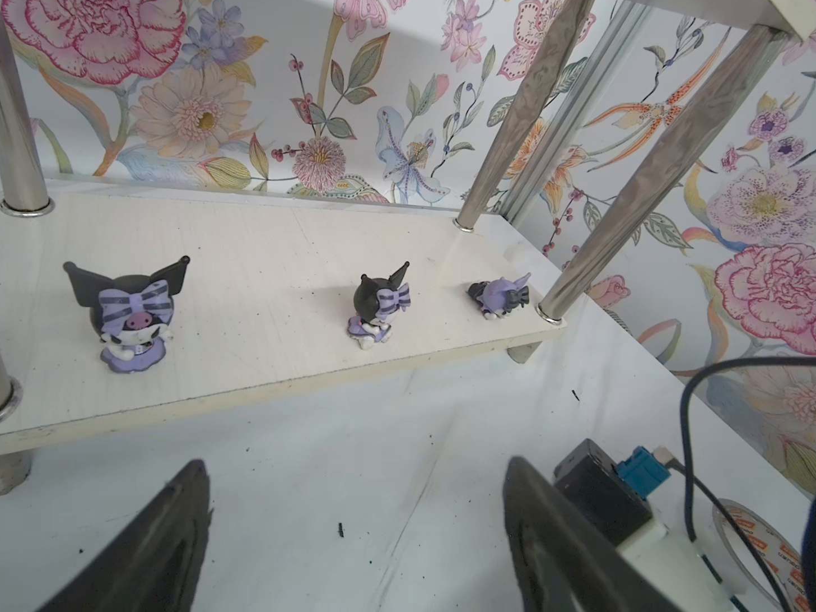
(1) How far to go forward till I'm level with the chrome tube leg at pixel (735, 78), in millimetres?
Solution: 243 mm.
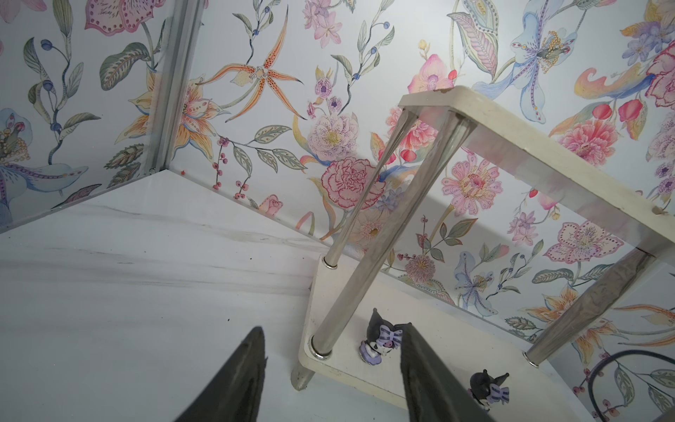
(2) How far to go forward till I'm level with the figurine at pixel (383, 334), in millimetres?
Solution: 117 mm.
